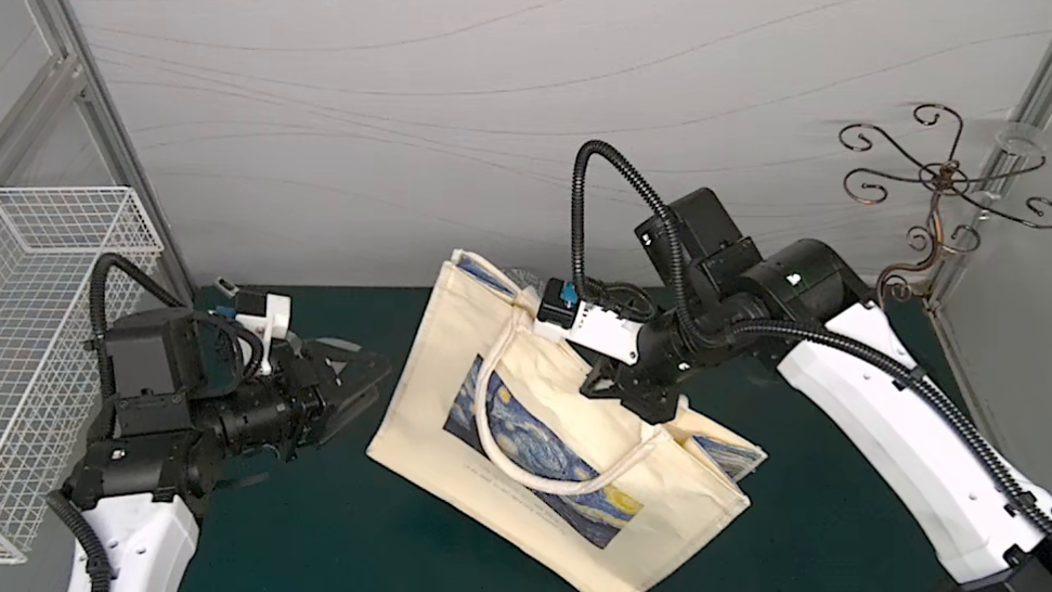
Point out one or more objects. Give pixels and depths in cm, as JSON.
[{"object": "copper jewelry stand black base", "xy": [950, 176], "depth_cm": 91.0}]
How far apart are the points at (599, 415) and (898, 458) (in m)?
0.309
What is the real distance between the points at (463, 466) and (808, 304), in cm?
50.7
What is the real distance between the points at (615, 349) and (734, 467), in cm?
18.7
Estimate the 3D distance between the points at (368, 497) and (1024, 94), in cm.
97.3
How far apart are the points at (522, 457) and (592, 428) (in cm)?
11.1
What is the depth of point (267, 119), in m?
1.018
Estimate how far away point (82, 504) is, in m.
0.512
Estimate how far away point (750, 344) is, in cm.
53.1
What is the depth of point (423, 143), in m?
1.076
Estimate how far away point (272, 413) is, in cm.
64.8
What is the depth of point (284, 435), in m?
0.660
